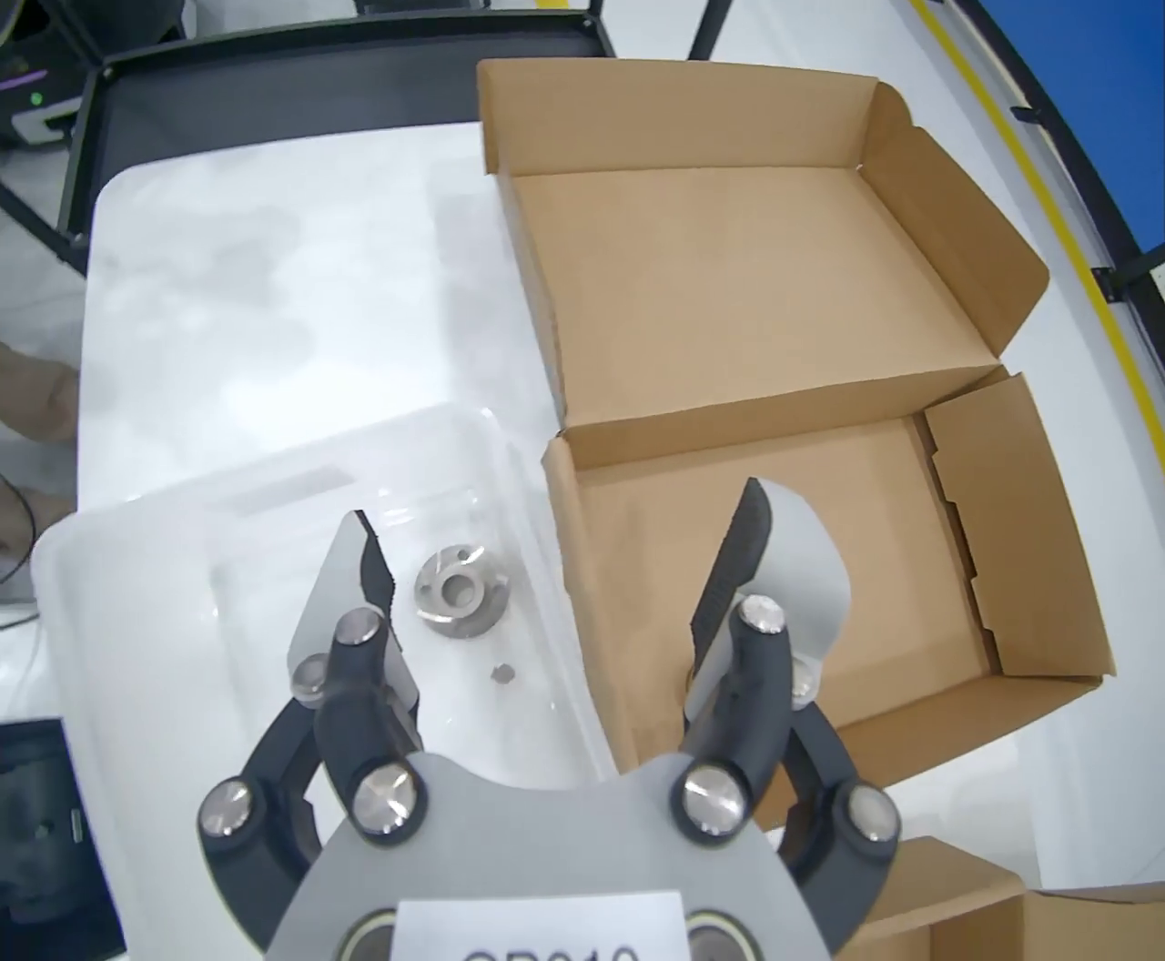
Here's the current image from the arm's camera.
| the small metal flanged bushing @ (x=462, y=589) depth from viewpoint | 0.27 metres |
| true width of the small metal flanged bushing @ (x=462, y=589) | 0.05 metres |
